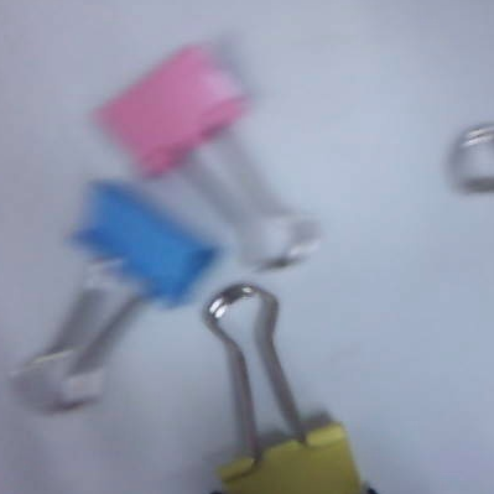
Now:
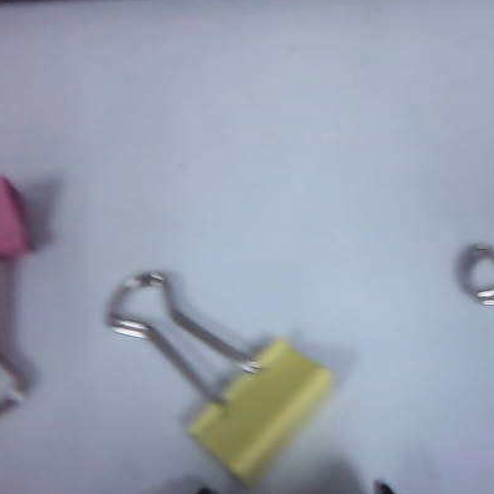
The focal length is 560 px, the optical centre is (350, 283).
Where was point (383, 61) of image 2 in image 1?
out of view
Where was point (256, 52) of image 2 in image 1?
out of view
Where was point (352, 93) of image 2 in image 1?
out of view
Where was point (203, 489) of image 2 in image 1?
on the gripper
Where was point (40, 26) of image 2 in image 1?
out of view
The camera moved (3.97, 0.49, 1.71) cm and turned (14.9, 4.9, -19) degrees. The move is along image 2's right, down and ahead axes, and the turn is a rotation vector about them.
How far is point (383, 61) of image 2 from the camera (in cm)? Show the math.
In image 1: out of view, so can't triangulate
Depth by eye ≈ 13.7 cm
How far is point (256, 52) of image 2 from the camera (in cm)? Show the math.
In image 1: out of view, so can't triangulate
Depth by eye ≈ 13.3 cm
